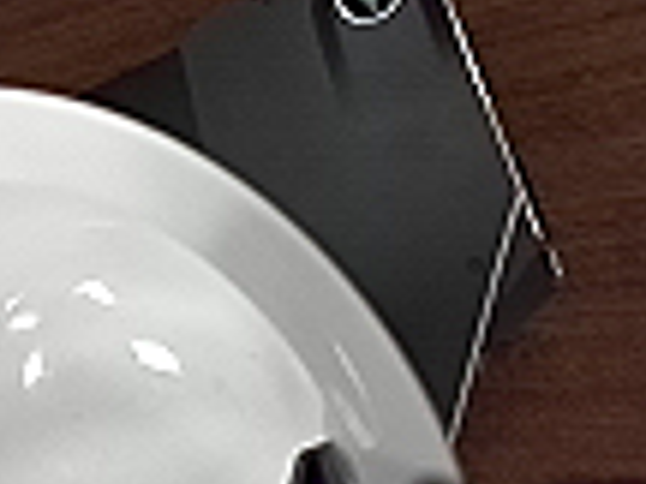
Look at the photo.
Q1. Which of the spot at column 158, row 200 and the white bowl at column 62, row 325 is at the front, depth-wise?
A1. the spot at column 158, row 200

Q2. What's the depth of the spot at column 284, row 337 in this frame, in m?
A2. roughly 0.133 meters

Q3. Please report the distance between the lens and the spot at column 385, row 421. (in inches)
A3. roughly 4.6 inches

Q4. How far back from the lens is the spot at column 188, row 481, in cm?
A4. roughly 14.8 centimeters

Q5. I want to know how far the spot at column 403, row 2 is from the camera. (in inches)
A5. roughly 16.6 inches

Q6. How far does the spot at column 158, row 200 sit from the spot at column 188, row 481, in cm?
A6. roughly 8.0 centimeters

